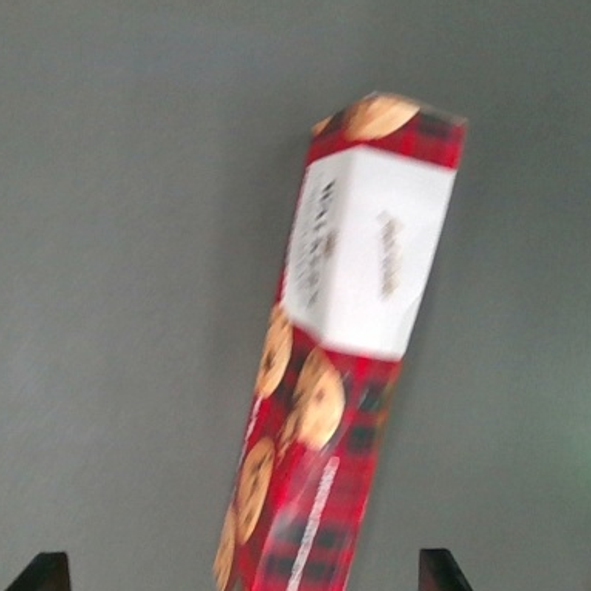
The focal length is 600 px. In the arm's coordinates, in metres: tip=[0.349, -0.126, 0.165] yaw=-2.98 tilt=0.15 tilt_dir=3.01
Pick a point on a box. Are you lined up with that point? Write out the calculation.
Box: at (332, 383)
Where the gripper would land: (214, 387)
Gap right in the picture ≈ 0.042 m
Gap up in the picture ≈ 0.028 m
Picture right, in the arm's axes = (cos(yaw), sin(yaw)) = (cos(-2.98), sin(-2.98)) = (-0.987, -0.161)
Picture up, in the arm's axes = (-sin(yaw), cos(yaw)) = (0.161, -0.987)
Move = gap right × picture right + gap up × picture up = 0.042 × (-0.987, -0.161) + 0.028 × (0.161, -0.987) = (-0.037, -0.034) m
Goal = tip + move = (0.349, -0.126) + (-0.037, -0.034) = (0.312, -0.160) m
Length of the move = √((-0.037)² + (-0.034)²) = 0.050 m
Lined up (within 0.02 m)? 0.050 ≥ 0.02, so no
